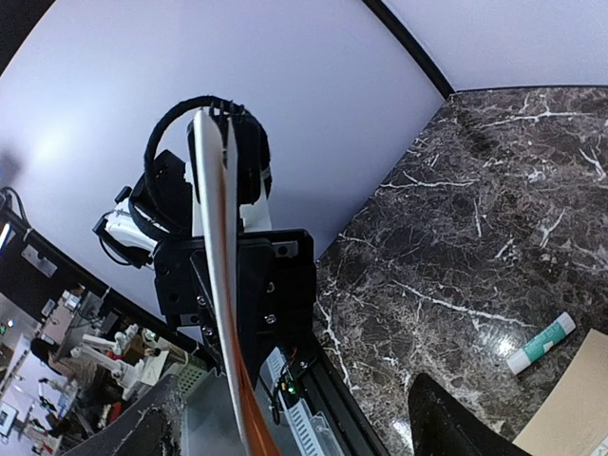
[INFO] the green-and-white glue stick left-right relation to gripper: Right
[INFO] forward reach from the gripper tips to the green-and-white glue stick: 12.8cm
